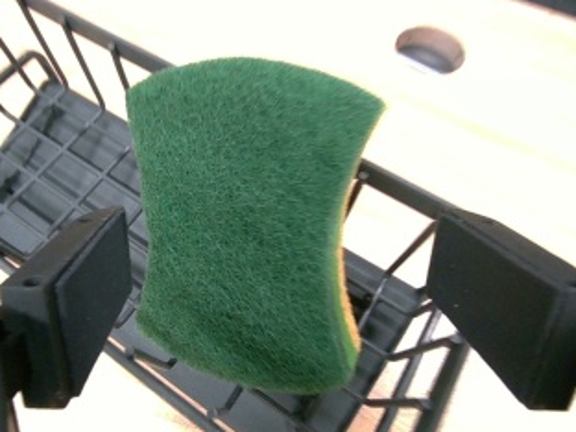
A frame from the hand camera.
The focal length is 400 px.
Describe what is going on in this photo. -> A green scouring sponge with curved-in sides is between two dark gripper fingers, above a black wire rack or basket. The rack is on a pale surface, which has a round hole in it near the top right.
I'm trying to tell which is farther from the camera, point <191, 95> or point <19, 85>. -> point <19, 85>
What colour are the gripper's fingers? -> Black or dark grey
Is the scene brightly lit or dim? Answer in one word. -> Bright
